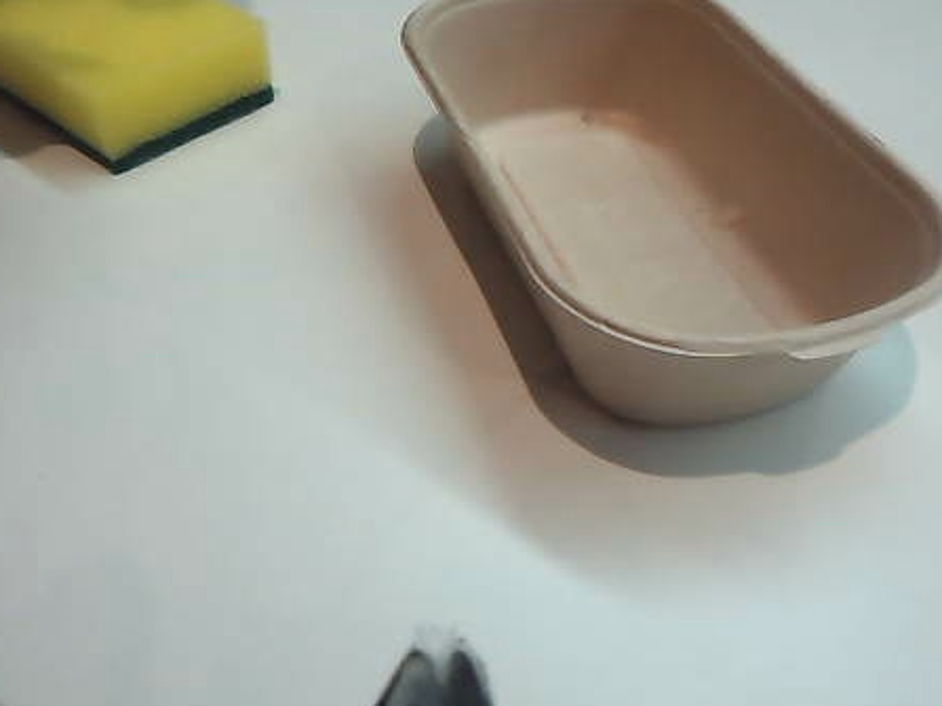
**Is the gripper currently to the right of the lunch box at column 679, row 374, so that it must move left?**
no

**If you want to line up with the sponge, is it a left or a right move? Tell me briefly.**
That's left.

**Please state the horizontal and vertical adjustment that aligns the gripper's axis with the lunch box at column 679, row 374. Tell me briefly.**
Go 4.3 centimeters right and 4.9 centimeters down.

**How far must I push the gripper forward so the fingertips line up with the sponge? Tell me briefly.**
The sponge is 25.9 centimeters ahead.

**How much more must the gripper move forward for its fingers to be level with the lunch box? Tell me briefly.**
11.7 centimeters forward.

